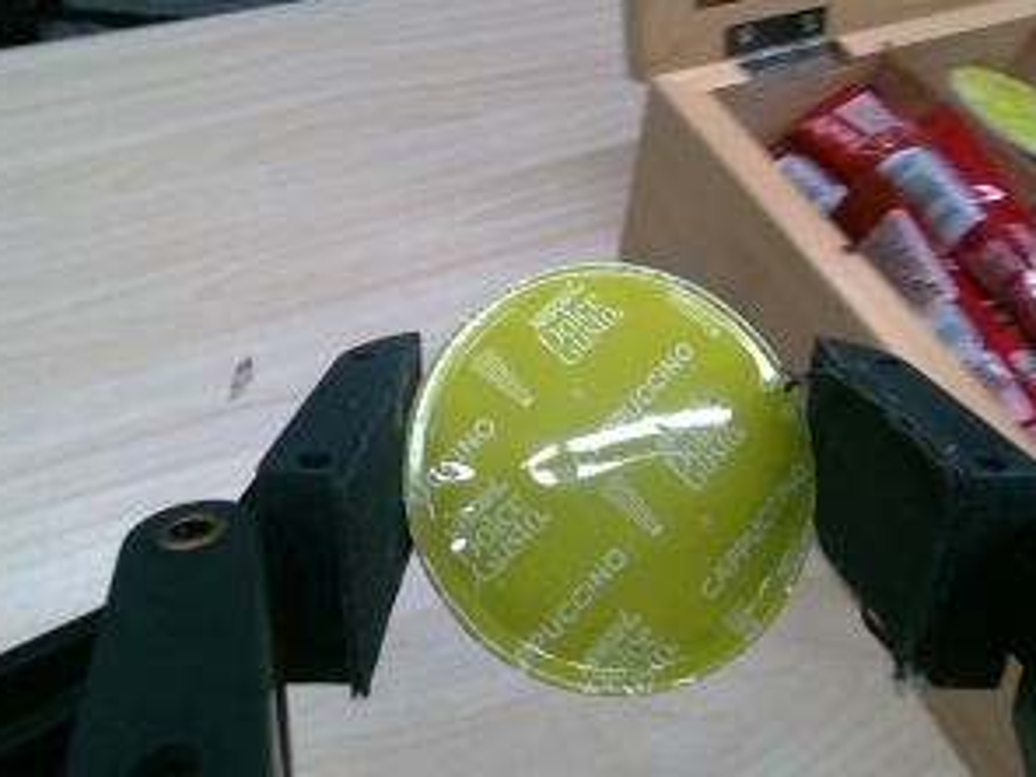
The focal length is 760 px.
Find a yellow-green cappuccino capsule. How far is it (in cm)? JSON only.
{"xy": [614, 474], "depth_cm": 8.8}
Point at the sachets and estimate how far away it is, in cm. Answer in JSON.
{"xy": [1016, 288], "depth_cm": 17.3}
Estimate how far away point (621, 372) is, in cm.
9.1
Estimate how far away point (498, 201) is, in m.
0.296
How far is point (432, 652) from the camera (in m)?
0.193
